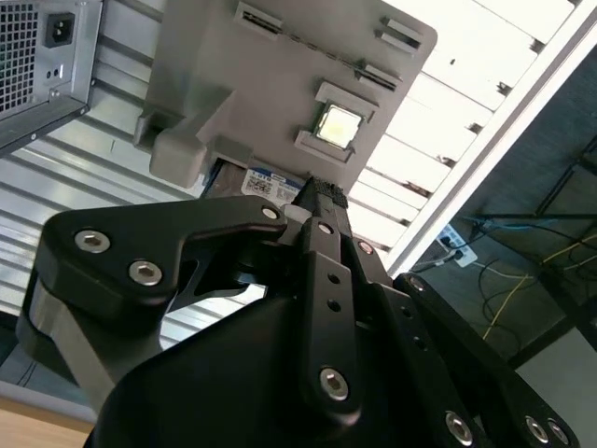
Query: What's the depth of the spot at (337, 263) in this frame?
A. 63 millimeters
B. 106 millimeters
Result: B.
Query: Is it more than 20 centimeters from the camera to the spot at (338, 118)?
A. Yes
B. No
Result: A.
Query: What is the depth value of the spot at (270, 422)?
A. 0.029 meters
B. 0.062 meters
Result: B.
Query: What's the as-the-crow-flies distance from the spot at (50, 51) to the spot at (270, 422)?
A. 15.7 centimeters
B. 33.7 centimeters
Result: B.
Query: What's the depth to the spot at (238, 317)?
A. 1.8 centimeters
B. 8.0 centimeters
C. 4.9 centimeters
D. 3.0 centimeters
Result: B.
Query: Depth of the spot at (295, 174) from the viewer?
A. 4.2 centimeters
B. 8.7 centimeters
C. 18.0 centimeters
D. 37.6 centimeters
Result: D.
